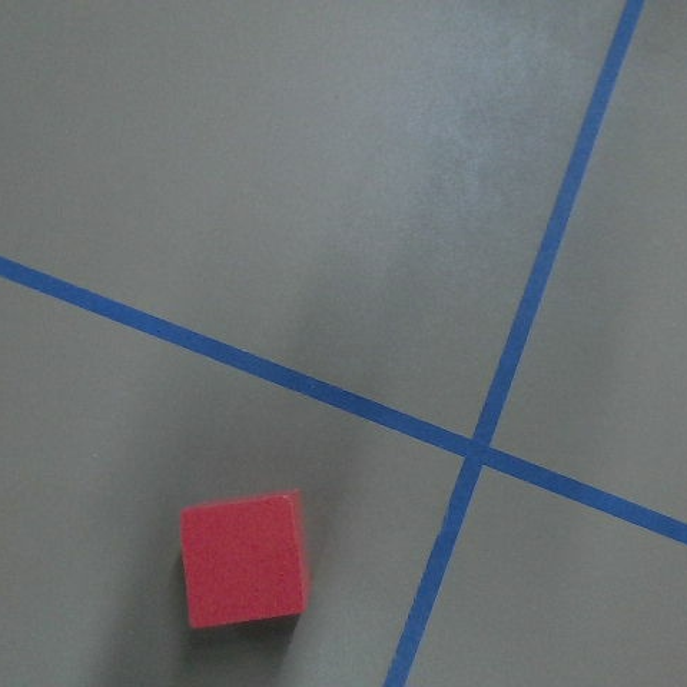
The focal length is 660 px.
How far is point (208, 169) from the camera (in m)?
0.367
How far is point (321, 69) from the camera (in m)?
0.379
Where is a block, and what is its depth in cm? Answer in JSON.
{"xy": [244, 554], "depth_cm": 29.0}
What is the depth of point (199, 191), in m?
0.365
